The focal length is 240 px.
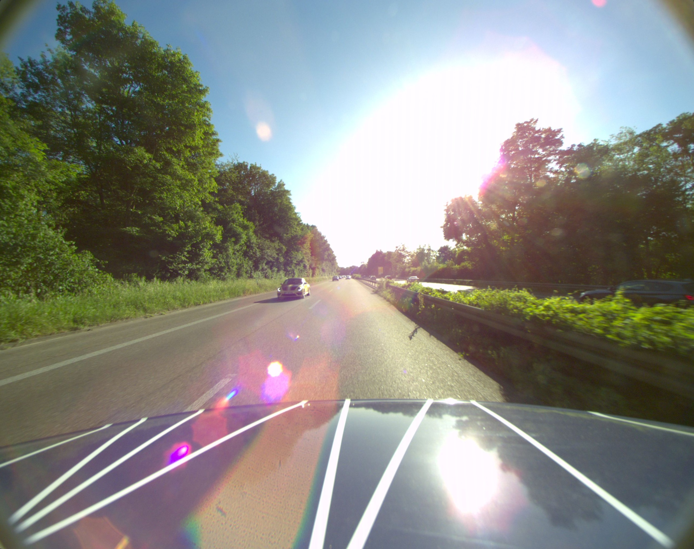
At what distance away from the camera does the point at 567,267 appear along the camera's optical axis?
2046 centimetres

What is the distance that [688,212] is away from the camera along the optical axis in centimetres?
1363

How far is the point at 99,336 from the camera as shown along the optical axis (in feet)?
24.6

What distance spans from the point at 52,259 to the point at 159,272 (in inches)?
360

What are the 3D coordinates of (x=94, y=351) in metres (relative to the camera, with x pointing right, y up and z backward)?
(-6.20, -1.82, -5.96)

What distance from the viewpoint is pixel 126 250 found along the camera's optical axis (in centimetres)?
1842

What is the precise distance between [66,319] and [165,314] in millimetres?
3617

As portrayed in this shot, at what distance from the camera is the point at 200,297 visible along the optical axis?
48.1 feet

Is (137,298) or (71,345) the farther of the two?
(137,298)

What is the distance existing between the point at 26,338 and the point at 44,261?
517 centimetres

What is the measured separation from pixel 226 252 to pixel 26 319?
19.3 meters

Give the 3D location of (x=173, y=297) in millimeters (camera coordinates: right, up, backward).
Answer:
(-9047, -1051, -12578)

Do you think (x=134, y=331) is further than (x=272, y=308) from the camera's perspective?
No

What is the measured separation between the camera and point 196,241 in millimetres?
19117

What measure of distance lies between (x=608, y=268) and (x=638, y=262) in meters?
1.58

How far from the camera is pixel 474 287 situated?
98.0ft

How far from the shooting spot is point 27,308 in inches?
305

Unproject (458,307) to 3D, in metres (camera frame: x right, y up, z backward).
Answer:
(3.01, -0.83, -6.67)

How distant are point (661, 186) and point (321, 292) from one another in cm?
2556

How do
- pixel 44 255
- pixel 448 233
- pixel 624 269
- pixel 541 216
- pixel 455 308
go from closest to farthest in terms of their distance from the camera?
pixel 455 308
pixel 44 255
pixel 624 269
pixel 541 216
pixel 448 233

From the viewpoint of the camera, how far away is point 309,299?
17255 millimetres

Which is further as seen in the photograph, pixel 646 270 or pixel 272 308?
pixel 646 270

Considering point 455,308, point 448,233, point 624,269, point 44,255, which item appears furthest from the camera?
point 448,233
